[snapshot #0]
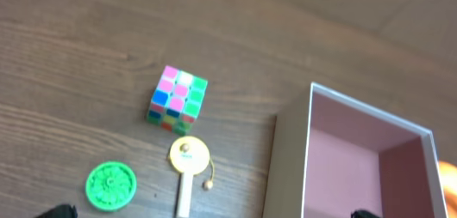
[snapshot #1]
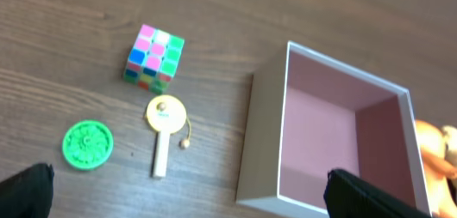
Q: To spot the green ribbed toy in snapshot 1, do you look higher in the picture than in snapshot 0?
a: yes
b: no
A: a
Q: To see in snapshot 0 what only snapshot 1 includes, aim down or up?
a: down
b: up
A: a
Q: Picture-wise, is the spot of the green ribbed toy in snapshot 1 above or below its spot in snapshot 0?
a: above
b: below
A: a
